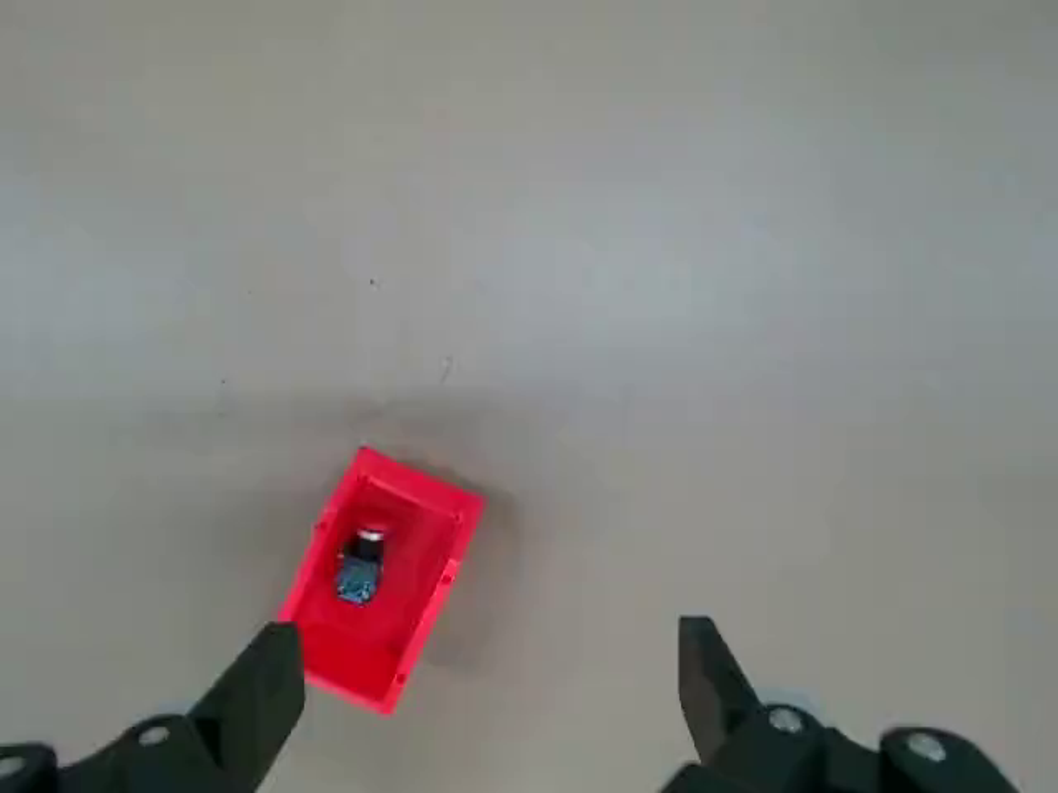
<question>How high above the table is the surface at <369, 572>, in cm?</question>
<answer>2.8cm</answer>
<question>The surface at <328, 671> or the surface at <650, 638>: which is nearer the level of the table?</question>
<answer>the surface at <650, 638></answer>
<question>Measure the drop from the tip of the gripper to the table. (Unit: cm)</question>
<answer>40.7cm</answer>
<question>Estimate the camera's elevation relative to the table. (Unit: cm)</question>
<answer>55.7cm</answer>
